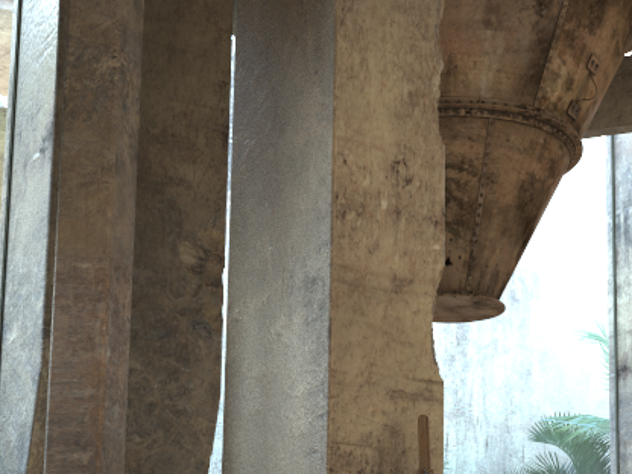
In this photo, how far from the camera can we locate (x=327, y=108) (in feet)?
20.9

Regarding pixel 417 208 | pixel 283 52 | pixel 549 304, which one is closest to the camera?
pixel 417 208

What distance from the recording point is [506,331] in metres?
57.8

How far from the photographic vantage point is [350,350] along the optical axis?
6.02 meters

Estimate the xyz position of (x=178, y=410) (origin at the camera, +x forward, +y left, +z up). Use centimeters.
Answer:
(942, 98, -123)

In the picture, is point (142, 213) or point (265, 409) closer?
point (265, 409)

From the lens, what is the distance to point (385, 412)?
19.8 feet

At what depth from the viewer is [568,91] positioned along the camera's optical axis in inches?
392

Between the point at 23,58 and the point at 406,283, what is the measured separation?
5163 mm

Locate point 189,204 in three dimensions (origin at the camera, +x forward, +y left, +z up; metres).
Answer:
(9.85, 0.92, 0.23)

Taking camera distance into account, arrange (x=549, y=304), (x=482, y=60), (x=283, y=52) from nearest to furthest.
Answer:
(x=283, y=52) < (x=482, y=60) < (x=549, y=304)

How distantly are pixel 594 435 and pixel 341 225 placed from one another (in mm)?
52096

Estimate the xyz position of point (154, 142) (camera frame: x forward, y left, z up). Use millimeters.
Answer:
(9838, 1168, 669)

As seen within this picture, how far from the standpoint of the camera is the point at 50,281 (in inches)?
360

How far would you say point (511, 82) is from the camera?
967cm

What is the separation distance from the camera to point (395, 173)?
21.0 ft

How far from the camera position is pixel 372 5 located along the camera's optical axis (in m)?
6.58

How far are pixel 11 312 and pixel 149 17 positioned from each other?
238cm

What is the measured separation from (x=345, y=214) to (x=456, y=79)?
3669mm

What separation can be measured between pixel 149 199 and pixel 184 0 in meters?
1.59

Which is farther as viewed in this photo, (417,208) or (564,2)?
(564,2)

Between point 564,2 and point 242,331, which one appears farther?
point 564,2

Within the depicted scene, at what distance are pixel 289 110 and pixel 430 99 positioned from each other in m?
0.69
